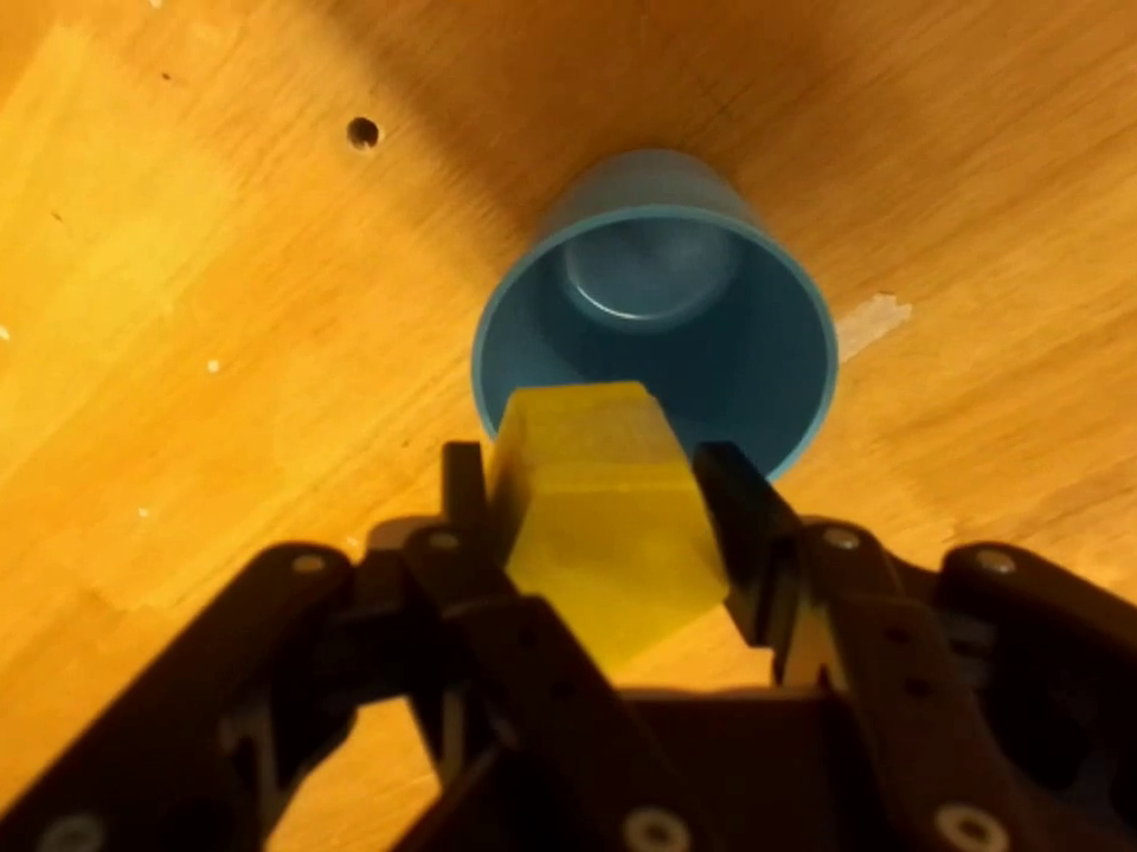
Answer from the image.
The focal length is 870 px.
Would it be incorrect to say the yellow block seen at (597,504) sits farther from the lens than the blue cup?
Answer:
yes
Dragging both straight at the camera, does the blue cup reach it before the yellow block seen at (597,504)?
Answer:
no
